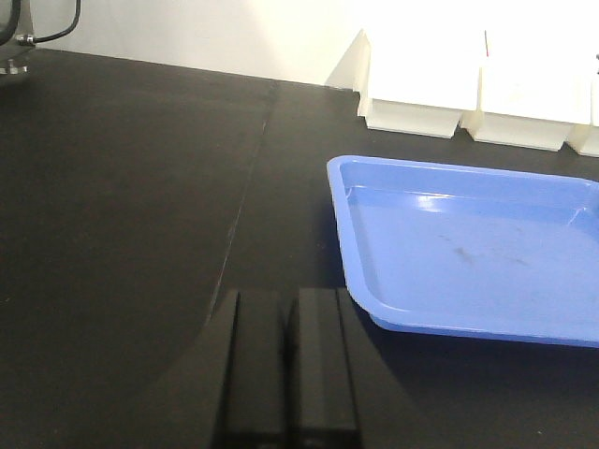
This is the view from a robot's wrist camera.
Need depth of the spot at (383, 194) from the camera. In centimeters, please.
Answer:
approximately 51.5 centimeters
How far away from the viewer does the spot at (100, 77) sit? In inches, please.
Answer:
approximately 29.4 inches
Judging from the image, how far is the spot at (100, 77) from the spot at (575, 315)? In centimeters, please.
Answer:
approximately 71.5 centimeters
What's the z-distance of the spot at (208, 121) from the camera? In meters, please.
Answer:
approximately 0.649 meters
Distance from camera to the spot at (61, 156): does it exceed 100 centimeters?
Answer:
no
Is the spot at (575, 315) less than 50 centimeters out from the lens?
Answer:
yes
